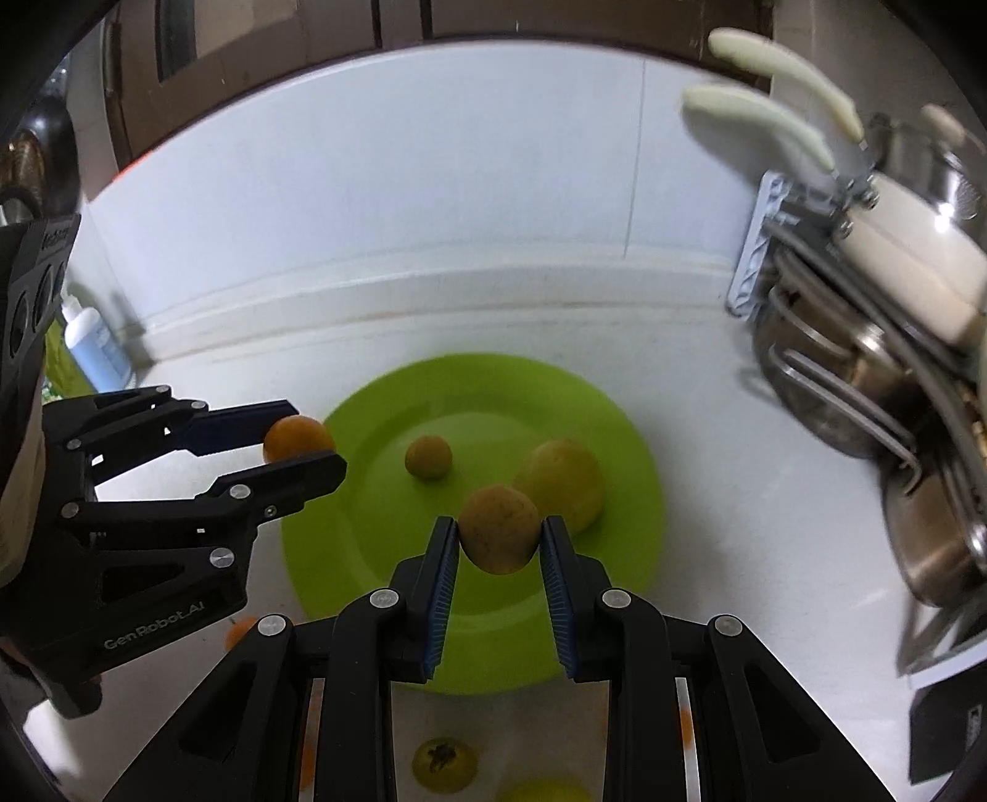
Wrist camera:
### Measure the small brownish fruit at pixel x=498, y=519 to the small orange tomato at pixel x=296, y=435, straight line. Round it.
around 0.09m

### checking depth order, the small brownish fruit at pixel x=498, y=519 or the green plate nearer the camera?
the small brownish fruit

